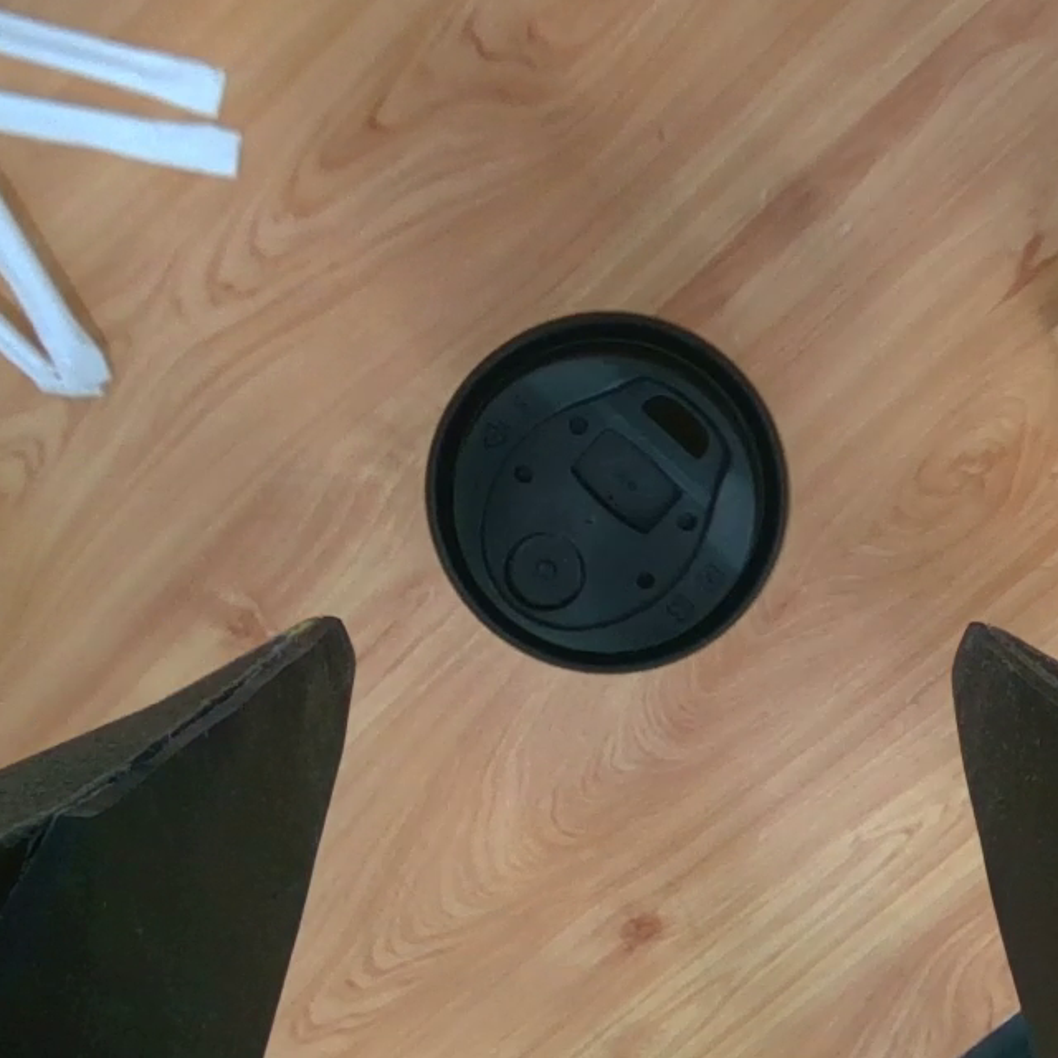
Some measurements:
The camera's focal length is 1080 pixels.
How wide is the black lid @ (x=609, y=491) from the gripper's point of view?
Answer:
about 0.09 meters
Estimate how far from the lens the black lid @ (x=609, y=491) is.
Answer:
about 0.26 meters
